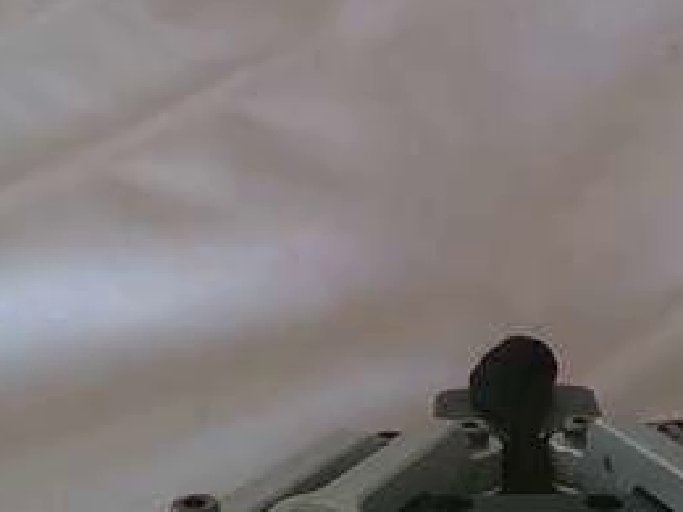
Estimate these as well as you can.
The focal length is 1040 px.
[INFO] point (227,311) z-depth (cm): 24.3
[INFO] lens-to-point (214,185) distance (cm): 27.4
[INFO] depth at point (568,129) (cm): 30.3
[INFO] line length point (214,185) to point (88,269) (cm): 4.2
